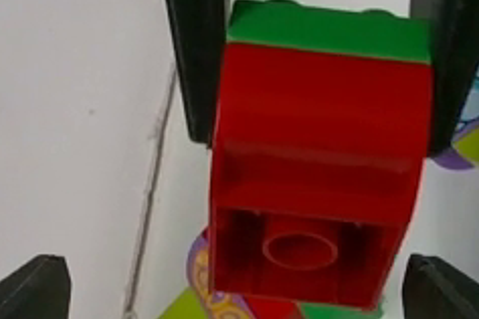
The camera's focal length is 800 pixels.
With columns numbered from the left edge, is the column shift that would bring the green brick at <382, 35> to the centre negative or positive?
negative
A person stands in front of the camera, facing it. Which of their hands, right or left, is nearer to the green brick at <382, 35>?
left
